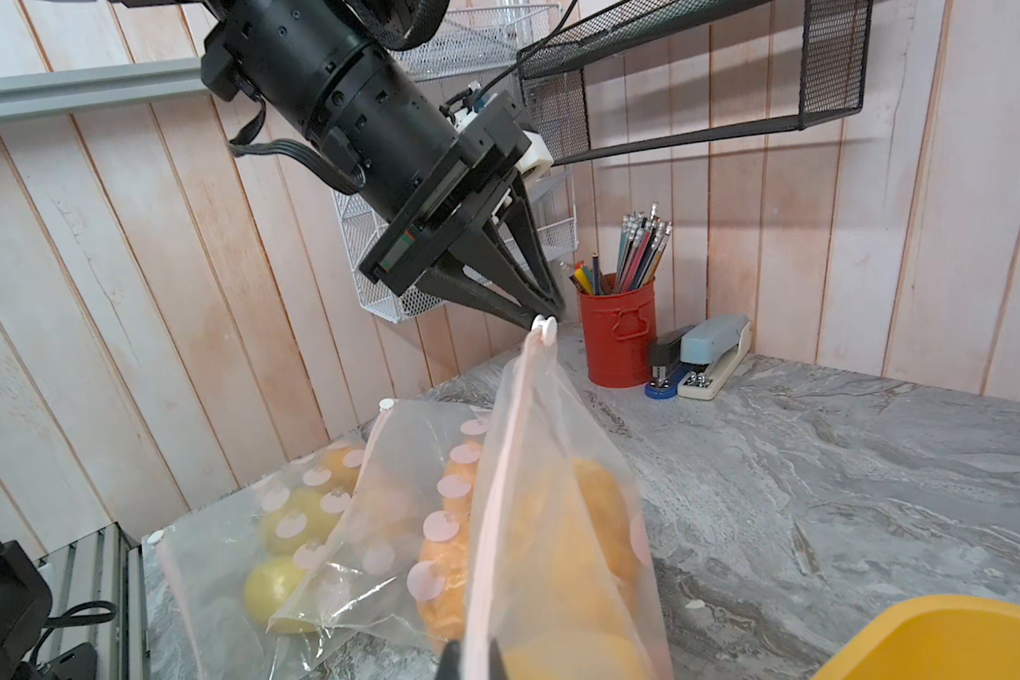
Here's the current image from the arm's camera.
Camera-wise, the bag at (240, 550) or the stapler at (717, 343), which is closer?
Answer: The bag, by the look of it.
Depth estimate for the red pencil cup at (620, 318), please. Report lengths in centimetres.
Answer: It's roughly 59.6 cm from the lens.
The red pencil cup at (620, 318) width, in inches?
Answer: The red pencil cup at (620, 318): about 3.4 in.
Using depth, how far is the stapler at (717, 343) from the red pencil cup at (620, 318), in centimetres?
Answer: 11.2 cm or so.
